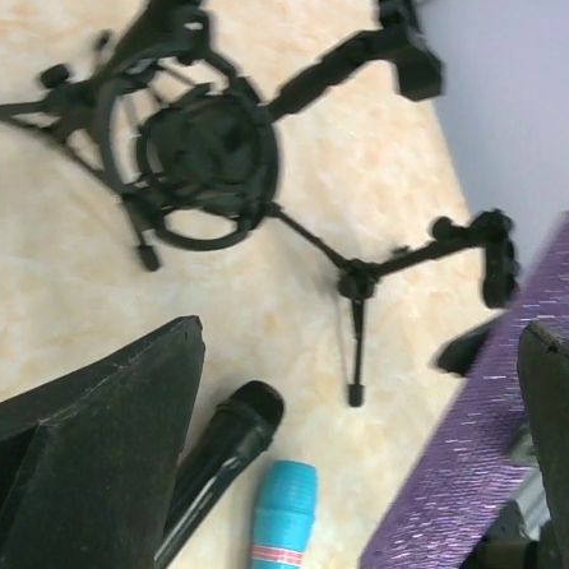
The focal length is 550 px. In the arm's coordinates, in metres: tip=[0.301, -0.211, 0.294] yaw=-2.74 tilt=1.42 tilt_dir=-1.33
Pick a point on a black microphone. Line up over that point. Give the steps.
Black microphone: pixel (235, 440)
Where the gripper would land: (21, 449)
Error right in the image: about 0.124 m
Error up in the image: about 0.017 m
Image right, in the arm's axes = (cos(yaw), sin(yaw)) = (cos(-2.74), sin(-2.74)) = (-0.920, -0.391)
Image up, in the arm's axes = (-sin(yaw), cos(yaw)) = (0.391, -0.920)
Move = error right * image right + error up * image up = 0.124 * (-0.920, -0.391) + 0.017 * (0.391, -0.920) = (-0.107, -0.064) m
Target = tip + move = (0.301, -0.211) + (-0.107, -0.064) = (0.194, -0.275) m
Length of the move = sqrt((-0.107)^2 + (-0.064)^2) = 0.125 m
Lined up to begin with (within 0.02 m)? 0.125 >= 0.02, so no
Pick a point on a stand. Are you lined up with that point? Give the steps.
Stand: pixel (204, 153)
Where the gripper would land: (21, 449)
Error right in the image: about -0.005 m, after correcting for the viewing angle (in raw pixels, the point is right of the landing spot)
Error up in the image: about 0.114 m
Image right, in the arm's axes = (cos(yaw), sin(yaw)) = (cos(-2.74), sin(-2.74)) = (-0.920, -0.391)
Image up, in the arm's axes = (-sin(yaw), cos(yaw)) = (0.391, -0.920)
Move = error right * image right + error up * image up = -0.005 * (-0.920, -0.391) + 0.114 * (0.391, -0.920) = (0.049, -0.103) m
Target = tip + move = (0.301, -0.211) + (0.049, -0.103) = (0.350, -0.314) m
Length of the move = sqrt(0.049^2 + (-0.103)^2) = 0.114 m
Lined up (within 0.02 m)? 0.114 >= 0.02, so no
